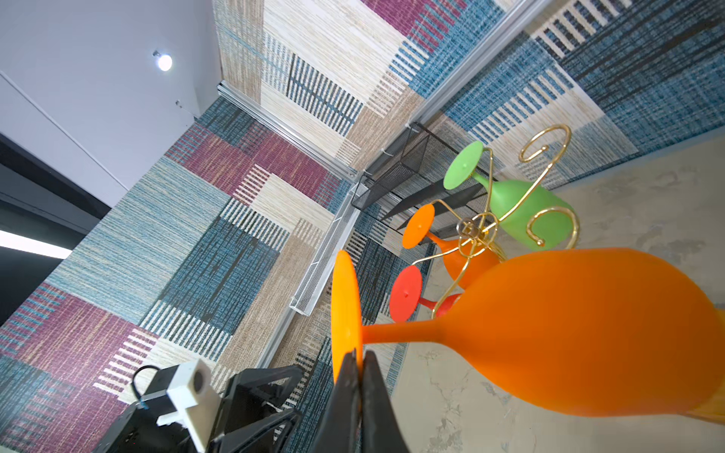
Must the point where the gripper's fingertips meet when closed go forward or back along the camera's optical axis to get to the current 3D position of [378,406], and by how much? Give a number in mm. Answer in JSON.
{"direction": "back", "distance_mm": 27}

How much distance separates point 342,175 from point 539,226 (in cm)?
72.0

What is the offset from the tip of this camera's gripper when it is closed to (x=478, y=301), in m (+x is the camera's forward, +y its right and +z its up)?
(0.034, 0.061, 0.014)

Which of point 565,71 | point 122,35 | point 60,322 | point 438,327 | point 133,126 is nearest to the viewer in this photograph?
point 438,327

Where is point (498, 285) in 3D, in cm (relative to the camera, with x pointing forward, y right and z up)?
(12.9, 7.1, -2.9)

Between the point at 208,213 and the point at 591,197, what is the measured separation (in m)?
0.981

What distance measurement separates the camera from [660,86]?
0.431m

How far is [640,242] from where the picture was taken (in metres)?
0.431

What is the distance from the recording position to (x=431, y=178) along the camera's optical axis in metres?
0.842

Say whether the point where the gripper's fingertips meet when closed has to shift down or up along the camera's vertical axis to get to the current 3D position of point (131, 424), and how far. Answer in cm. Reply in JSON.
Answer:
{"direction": "down", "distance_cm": 15.2}

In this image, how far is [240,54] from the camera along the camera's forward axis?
0.728m

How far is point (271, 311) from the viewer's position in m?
0.777

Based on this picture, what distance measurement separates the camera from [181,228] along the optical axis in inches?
28.88

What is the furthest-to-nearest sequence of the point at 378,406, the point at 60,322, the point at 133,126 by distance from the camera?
the point at 133,126, the point at 60,322, the point at 378,406

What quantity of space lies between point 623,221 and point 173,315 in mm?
1031

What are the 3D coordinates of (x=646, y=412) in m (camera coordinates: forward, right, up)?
(0.111, 0.125, -0.077)

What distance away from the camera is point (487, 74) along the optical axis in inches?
20.74

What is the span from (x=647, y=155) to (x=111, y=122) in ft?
9.503

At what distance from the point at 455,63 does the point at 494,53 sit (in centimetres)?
11.6

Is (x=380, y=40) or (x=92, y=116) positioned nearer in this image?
(x=380, y=40)

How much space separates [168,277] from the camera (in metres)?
0.694

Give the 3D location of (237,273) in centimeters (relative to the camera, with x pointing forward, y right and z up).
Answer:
(76.4, -36.2, -14.0)

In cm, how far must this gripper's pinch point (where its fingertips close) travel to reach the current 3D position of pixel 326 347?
79.8

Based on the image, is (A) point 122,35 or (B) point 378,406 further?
(A) point 122,35

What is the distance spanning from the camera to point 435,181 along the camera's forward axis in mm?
840

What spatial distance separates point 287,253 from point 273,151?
0.346m

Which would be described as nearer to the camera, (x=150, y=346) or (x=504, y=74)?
(x=504, y=74)
